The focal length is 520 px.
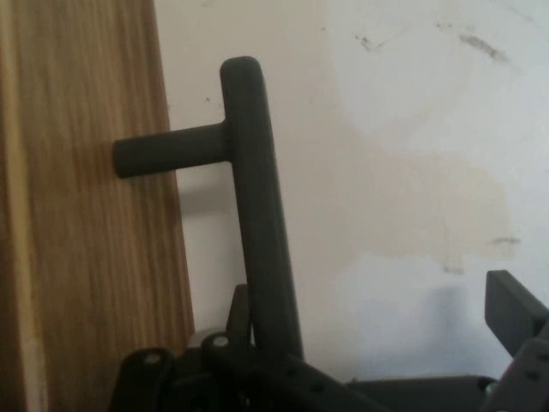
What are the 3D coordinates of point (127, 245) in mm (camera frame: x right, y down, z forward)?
(-51, 14, 180)

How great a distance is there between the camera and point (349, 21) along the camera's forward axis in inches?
9.63

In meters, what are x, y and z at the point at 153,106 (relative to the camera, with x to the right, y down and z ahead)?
(-0.054, -0.045, 0.233)

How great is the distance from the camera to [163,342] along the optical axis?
19.8 centimetres

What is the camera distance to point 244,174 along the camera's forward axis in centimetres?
17.3

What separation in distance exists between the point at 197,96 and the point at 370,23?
0.289ft

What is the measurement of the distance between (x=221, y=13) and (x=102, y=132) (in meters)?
0.110

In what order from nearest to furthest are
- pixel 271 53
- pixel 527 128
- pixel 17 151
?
pixel 17 151, pixel 527 128, pixel 271 53

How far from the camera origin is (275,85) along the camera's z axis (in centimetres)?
24.6

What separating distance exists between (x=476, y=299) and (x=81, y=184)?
0.165 m

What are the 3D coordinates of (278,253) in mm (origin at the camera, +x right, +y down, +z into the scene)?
(1, 16, 167)

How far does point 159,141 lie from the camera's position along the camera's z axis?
0.591 feet

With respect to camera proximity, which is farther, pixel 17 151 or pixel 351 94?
pixel 351 94

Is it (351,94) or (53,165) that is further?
(351,94)

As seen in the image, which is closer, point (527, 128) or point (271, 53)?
point (527, 128)

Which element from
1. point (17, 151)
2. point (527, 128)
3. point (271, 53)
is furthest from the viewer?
point (271, 53)

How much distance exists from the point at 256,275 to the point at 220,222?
8.2cm

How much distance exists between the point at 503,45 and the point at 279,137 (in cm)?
10.7

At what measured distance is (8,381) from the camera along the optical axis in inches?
4.70

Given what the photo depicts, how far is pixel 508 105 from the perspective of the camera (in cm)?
22.9

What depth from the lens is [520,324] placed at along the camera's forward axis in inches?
5.95

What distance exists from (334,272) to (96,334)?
113mm

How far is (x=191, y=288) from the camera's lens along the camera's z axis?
0.792ft
